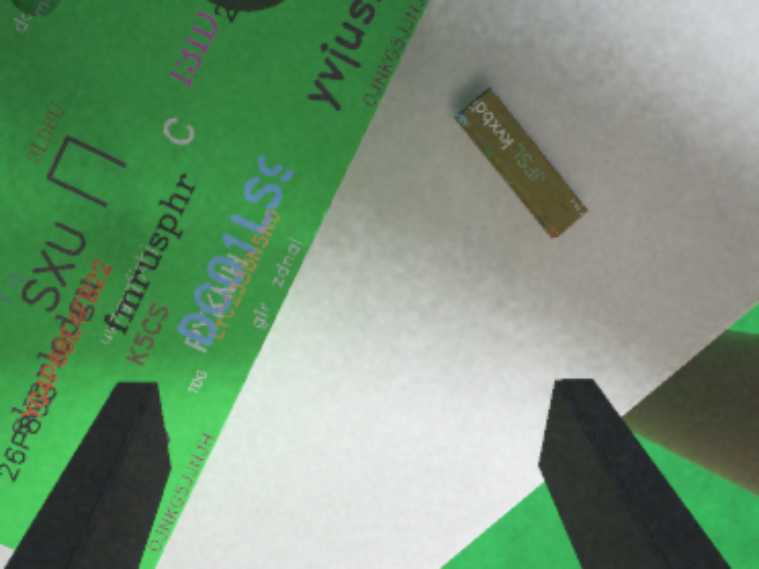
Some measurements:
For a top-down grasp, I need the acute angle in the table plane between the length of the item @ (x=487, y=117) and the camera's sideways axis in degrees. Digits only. 49
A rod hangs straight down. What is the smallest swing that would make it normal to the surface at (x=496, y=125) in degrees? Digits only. 0
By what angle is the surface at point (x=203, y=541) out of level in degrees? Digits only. 0
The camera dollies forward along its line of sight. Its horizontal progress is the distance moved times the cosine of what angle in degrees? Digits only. 82
